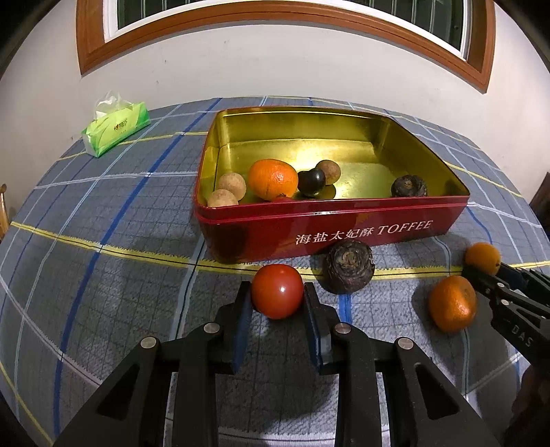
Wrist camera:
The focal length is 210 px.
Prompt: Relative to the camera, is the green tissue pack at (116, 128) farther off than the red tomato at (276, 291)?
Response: yep

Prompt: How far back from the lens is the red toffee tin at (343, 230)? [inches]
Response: 5.2 in

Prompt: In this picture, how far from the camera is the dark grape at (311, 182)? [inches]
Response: 6.9 in

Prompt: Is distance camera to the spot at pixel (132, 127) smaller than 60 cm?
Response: yep

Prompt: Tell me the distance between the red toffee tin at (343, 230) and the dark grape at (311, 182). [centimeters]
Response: 6.2 cm

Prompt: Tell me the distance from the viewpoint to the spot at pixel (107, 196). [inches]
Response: 7.6 in

